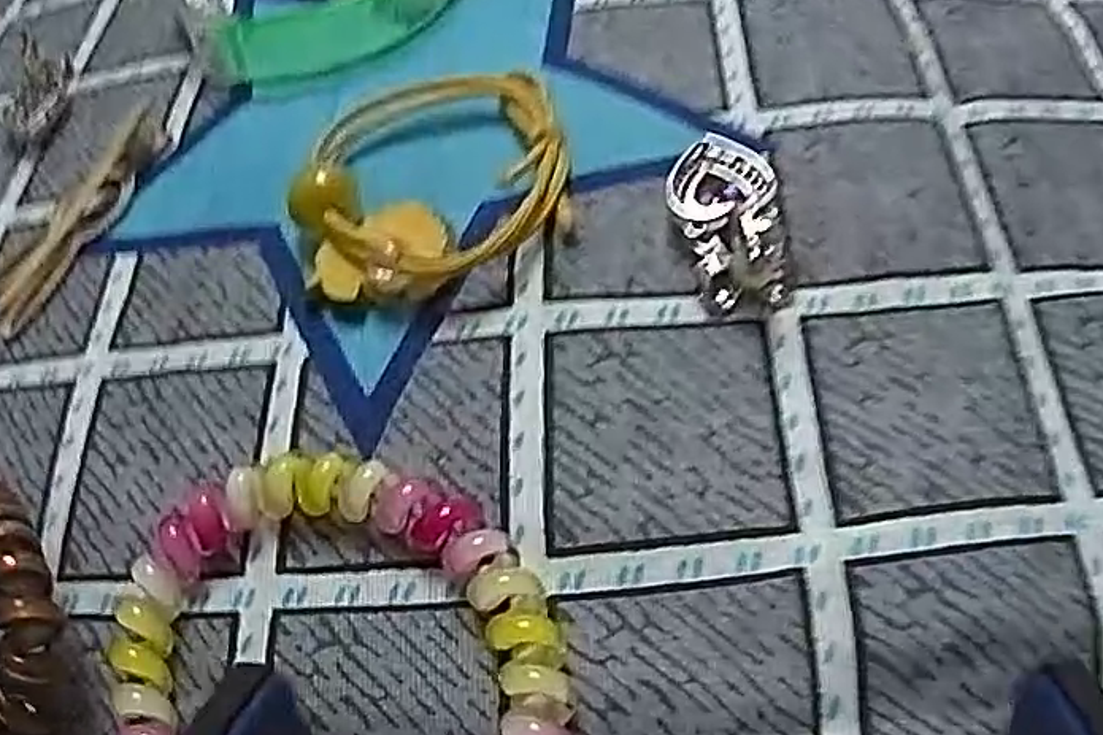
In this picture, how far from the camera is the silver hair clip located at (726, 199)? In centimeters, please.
15.9
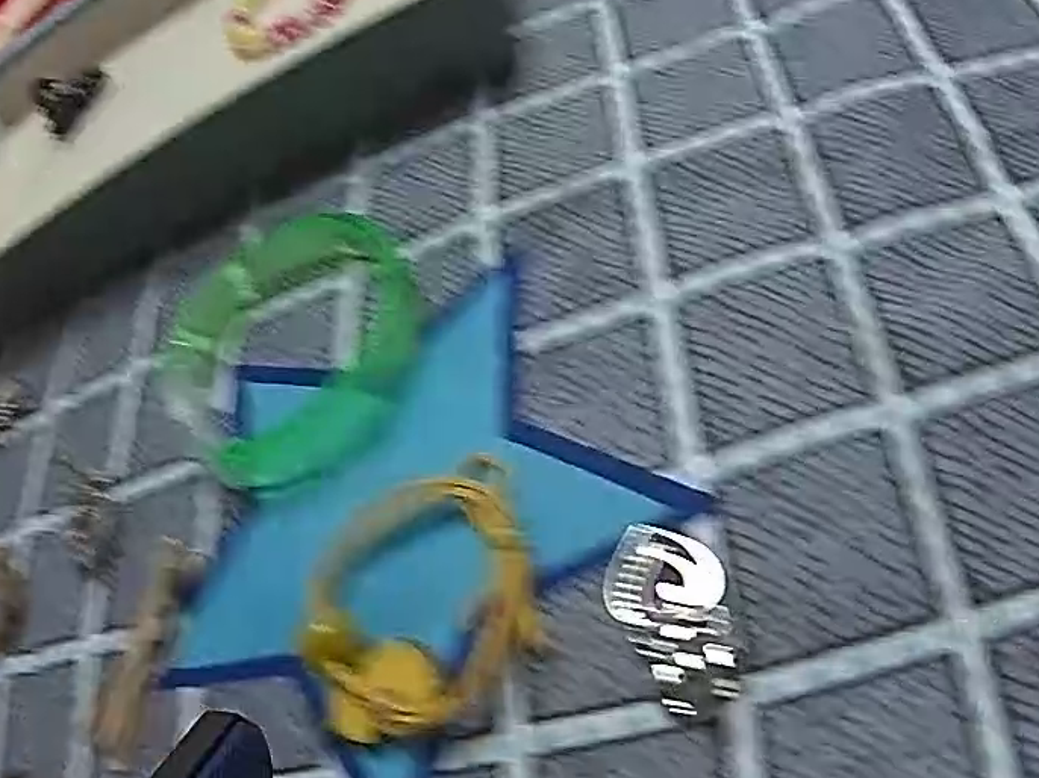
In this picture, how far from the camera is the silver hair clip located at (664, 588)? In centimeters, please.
16.3
